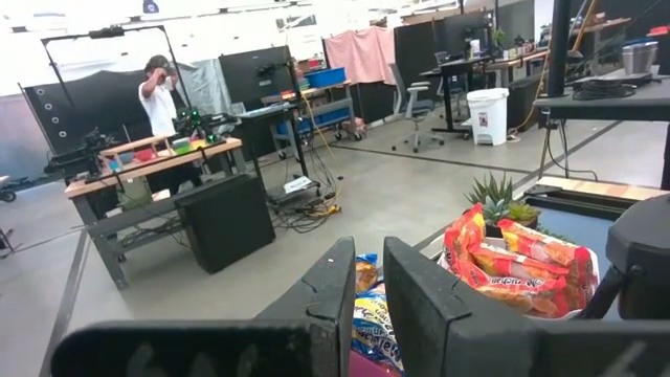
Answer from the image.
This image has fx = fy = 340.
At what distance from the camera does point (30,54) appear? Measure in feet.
Roughly 10.9 feet
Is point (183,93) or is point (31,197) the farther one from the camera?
Point (31,197)
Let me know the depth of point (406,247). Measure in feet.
Roughly 0.3 feet
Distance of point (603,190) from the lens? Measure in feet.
Roughly 2.5 feet
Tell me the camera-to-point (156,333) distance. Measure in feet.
Roughly 0.1 feet
